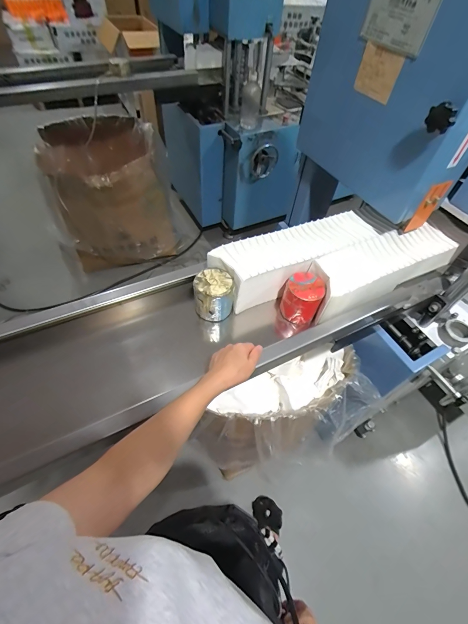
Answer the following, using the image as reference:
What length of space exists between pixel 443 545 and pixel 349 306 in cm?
113.6

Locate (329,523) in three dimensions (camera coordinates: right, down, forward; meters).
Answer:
(0.392, 0.864, 1.213)

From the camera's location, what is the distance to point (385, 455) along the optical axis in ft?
4.412

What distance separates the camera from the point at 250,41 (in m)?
1.451

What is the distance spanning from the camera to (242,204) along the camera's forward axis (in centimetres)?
195.4

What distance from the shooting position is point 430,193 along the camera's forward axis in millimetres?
653

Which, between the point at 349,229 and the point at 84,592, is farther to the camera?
the point at 349,229

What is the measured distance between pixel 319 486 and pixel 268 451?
697 millimetres

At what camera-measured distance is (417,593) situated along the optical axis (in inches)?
41.65

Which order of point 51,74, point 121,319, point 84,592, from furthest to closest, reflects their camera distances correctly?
1. point 51,74
2. point 121,319
3. point 84,592

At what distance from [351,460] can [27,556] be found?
1.396 meters

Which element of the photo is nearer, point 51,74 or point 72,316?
point 72,316

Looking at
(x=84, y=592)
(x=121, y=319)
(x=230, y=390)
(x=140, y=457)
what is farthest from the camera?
(x=230, y=390)

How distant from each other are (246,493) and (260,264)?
104.3cm

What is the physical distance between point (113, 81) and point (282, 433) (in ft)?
4.888

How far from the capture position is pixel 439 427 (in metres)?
1.417

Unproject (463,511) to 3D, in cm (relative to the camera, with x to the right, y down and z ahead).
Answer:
(93.3, 81.3, 120.9)

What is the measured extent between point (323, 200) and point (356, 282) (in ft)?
1.585

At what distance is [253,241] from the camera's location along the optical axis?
27.56 inches

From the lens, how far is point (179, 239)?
2019 mm

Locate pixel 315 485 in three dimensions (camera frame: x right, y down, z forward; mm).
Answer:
(349, 749, 1278)

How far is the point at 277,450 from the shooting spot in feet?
2.504

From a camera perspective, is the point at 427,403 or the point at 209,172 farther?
the point at 209,172
